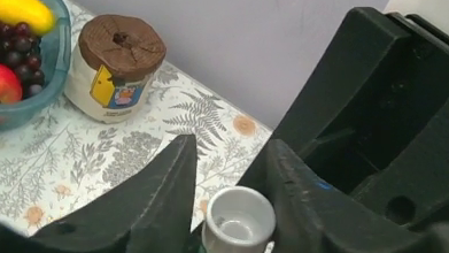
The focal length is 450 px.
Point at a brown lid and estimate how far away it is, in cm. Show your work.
Location: (122, 43)
Endpoints: (81, 34), (163, 58)
Apparent size = √((163 - 81)² + (58 - 34)²) = 85 px
Actual size ≈ 11.2 cm
Distance from the camera = focal length · actual size / apparent size = 450 · 11.2 / 85 = 59.3 cm
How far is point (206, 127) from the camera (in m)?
0.725
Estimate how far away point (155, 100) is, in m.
0.720
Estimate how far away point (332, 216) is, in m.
0.082
